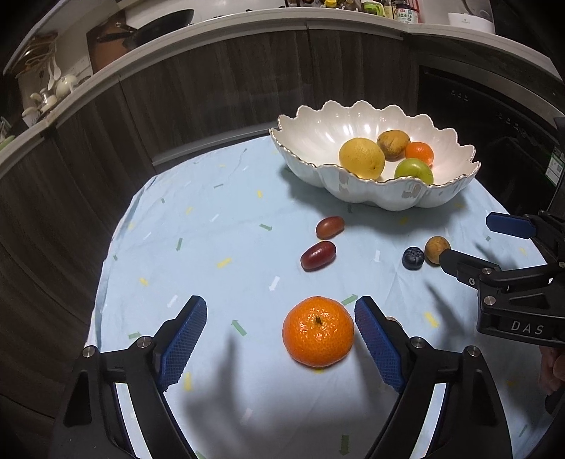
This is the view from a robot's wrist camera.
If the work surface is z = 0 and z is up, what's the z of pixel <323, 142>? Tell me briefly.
Relative to the work surface, the height of pixel <323, 142> is 1.7 cm.
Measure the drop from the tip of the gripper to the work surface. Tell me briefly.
The tool tip's height over the work surface is 3.8 cm.
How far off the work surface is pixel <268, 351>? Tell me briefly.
Pixel <268, 351> is 0.0 cm above the work surface.
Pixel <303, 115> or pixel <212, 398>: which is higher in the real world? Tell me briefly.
Of pixel <303, 115> and pixel <212, 398>, pixel <303, 115> is higher.
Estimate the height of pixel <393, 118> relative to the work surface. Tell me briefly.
Pixel <393, 118> is 5.8 cm above the work surface.
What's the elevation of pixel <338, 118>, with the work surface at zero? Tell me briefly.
Measured up from the work surface, pixel <338, 118> is at 4.7 cm.
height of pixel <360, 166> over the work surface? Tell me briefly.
Relative to the work surface, the height of pixel <360, 166> is 4.2 cm.
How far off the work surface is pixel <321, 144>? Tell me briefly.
Measured up from the work surface, pixel <321, 144> is at 1.6 cm.
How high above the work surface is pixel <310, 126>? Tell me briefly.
Pixel <310, 126> is 4.2 cm above the work surface.
